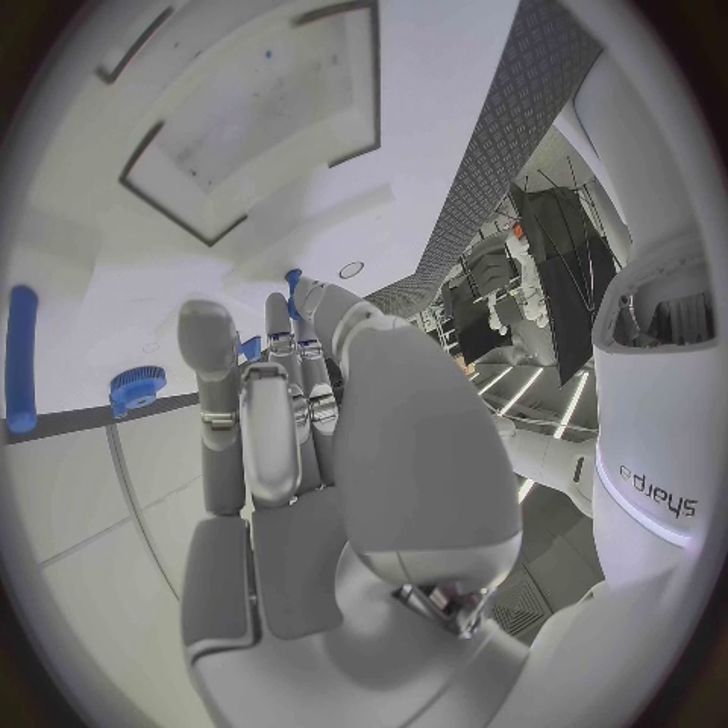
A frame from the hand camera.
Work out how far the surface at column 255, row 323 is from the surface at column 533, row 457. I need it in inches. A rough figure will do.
The surface at column 255, row 323 and the surface at column 533, row 457 sit about 23 in from each other.
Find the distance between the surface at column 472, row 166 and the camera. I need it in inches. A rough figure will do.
The distance from the camera to the surface at column 472, row 166 is 4 in.
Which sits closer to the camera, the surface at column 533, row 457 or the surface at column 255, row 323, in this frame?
Measured from the camera, the closer of the surface at column 533, row 457 and the surface at column 255, row 323 is the surface at column 255, row 323.
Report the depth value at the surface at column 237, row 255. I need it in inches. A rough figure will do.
The camera sees the surface at column 237, row 255 at a depth of 4 in.
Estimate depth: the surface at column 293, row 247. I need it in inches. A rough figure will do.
The estimated depth of the surface at column 293, row 247 from the camera is 4 in.
